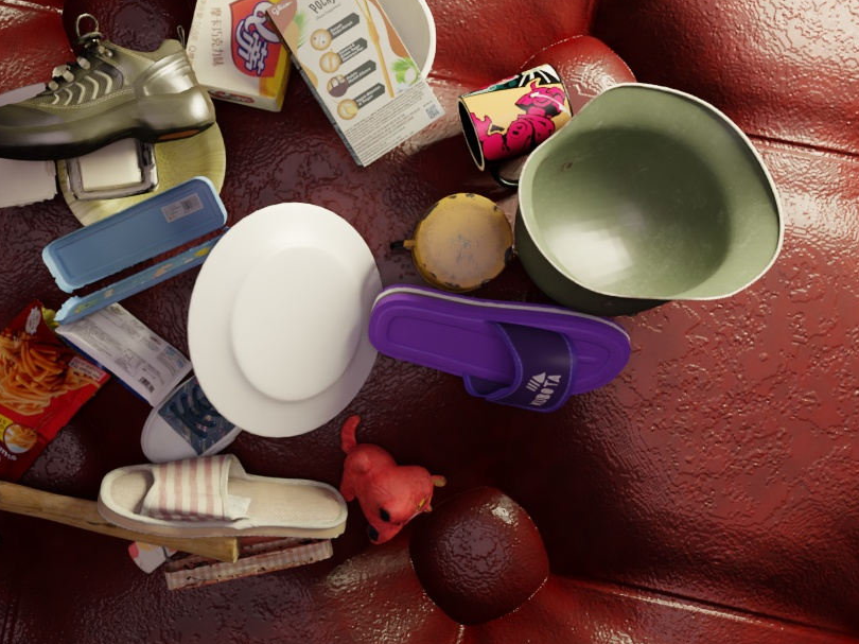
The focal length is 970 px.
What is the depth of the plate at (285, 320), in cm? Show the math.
Opposite edges: (285, 202), (285, 438)
Real span across the line of sight ~ 24.2 cm
Span in pixels = 438 - 202 = 236 px
Distance from the camera = focal length * real span / span in pixels = 970 * 24.2 / 236 = 99.5 cm
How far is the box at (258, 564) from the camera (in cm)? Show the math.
Opposite edges: (164, 574), (331, 542)
Real span across the line of sight ~ 18.4 cm
Span in pixels = sqrt((331 - 164)**2 + (574 - 542)**2) = 170 px
Distance from the camera = focal length * real span / span in pixels = 970 * 18.4 / 170 = 105.0 cm
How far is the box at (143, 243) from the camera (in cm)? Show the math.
Opposite edges: (57, 284), (225, 209)
Real span across the line of sight ~ 19.2 cm
Span in pixels = sqrt((225 - 57)**2 + (284 - 209)**2) = 184 px
Distance from the camera = focal length * real span / span in pixels = 970 * 19.2 / 184 = 101.2 cm
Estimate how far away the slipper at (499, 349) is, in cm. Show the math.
Opposite edges: (369, 324), (619, 373)
Real span across the line of sight ~ 26.1 cm
Span in pixels = sqrt((619 - 369)**2 + (373 - 324)**2) = 255 px
Distance from the camera = focal length * real span / span in pixels = 970 * 26.1 / 255 = 99.3 cm
